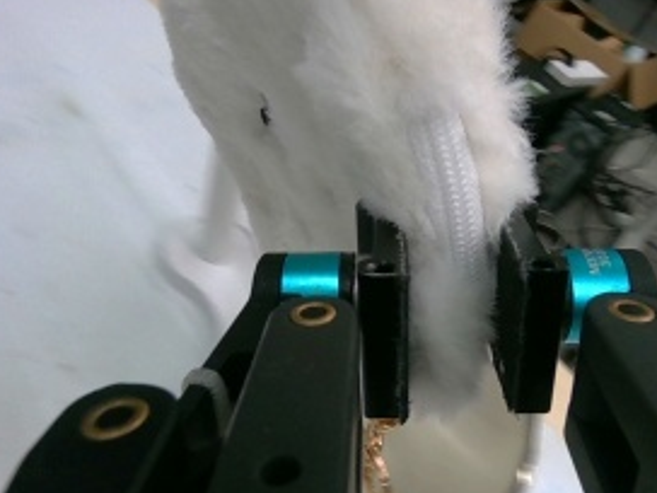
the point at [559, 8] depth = 77.1 inches
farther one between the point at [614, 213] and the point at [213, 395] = the point at [614, 213]
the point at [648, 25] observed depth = 87.7 inches
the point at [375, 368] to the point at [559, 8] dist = 89.6 inches
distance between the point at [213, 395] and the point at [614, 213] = 71.1 inches
